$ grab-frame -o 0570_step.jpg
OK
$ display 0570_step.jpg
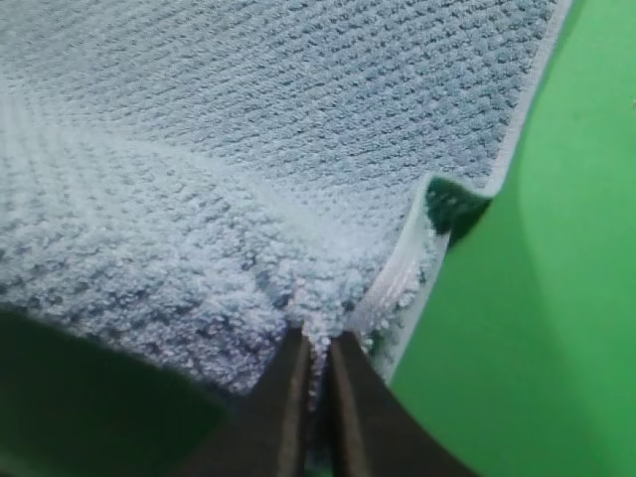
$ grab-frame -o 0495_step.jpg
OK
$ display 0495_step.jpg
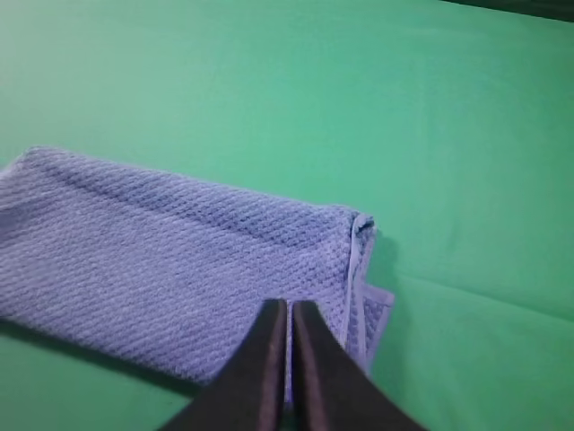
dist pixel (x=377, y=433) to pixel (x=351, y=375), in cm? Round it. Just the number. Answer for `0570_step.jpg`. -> 2
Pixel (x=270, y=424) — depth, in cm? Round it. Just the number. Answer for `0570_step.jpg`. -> 8
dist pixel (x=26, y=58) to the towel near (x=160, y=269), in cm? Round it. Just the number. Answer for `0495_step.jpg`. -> 38
